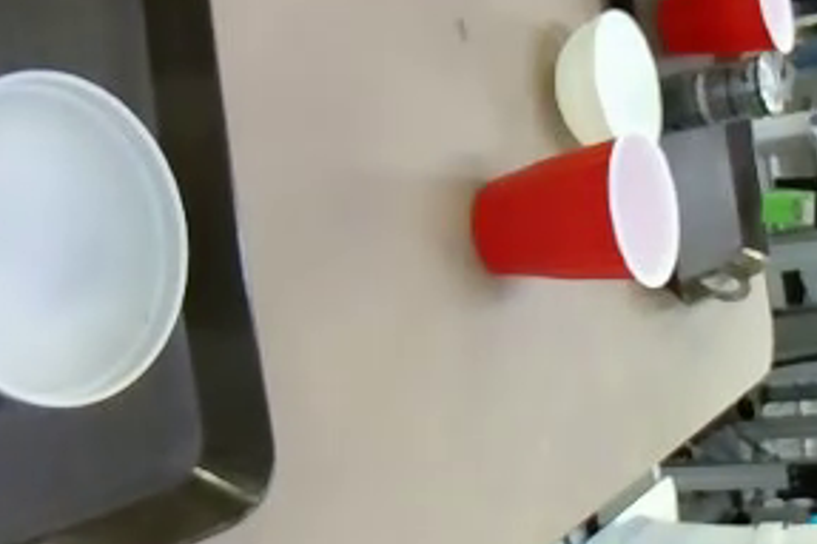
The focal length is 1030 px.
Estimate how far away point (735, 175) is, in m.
1.070
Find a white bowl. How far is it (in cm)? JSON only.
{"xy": [41, 212], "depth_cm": 37.3}
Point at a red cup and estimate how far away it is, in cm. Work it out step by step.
Position in the image: (590, 212)
Edges: (473, 212), (676, 212)
Size in the image = 676 - 473 = 203 px
Actual size ≈ 13.4 cm
Distance from the camera = focal length · actual size / size in the image = 1030 · 13.4 / 203 = 68.0 cm
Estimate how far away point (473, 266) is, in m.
0.685
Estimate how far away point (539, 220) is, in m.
0.643
